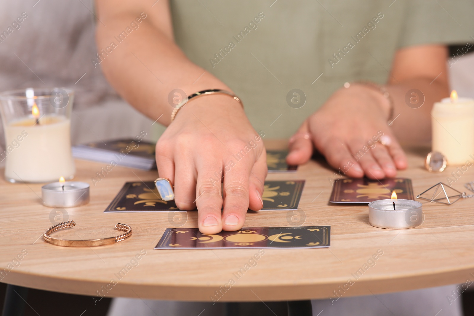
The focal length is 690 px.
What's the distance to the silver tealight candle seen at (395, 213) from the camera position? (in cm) Around 46.3 cm.
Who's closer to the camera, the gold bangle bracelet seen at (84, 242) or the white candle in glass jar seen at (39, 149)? The gold bangle bracelet is the nearer one.
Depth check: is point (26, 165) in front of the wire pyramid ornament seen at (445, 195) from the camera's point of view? no
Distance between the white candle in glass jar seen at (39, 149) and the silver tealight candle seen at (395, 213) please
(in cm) Roughly 32.3 cm in a straight line.
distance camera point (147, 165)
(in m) Point (147, 165) sits about 0.682 m away.
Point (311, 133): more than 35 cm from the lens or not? yes
